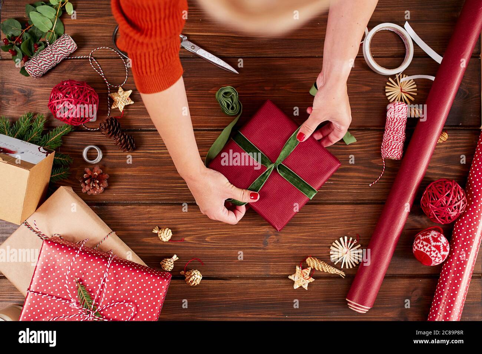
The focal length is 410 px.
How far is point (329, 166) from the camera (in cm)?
63.0
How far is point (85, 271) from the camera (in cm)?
59.5
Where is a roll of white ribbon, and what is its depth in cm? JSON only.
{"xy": [405, 42], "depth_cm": 67.1}
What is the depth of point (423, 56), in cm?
67.5
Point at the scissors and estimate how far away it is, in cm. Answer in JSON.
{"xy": [190, 49], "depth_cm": 66.3}
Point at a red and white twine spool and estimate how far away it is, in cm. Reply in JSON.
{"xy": [393, 134], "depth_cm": 64.7}
